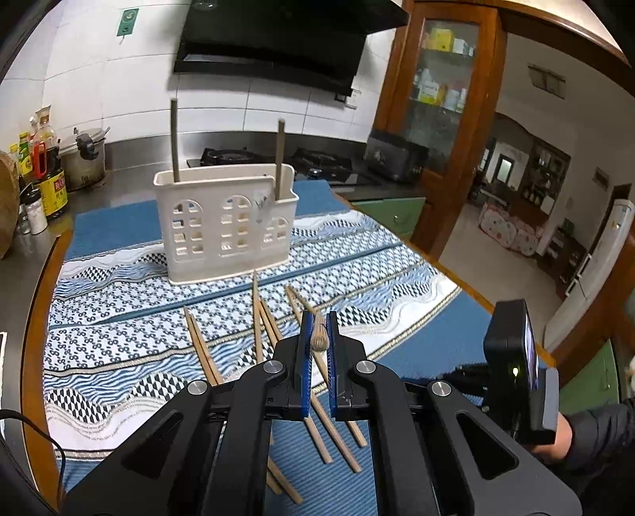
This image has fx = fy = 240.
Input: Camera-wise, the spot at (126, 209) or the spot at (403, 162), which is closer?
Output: spot at (126, 209)
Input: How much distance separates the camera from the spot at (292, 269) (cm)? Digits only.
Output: 37.4
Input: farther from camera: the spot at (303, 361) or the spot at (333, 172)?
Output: spot at (333, 172)
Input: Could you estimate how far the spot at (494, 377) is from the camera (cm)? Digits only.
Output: 11.9
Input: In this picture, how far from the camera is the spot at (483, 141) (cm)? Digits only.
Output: 103.7
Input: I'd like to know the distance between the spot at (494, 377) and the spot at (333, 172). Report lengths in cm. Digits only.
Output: 100.7
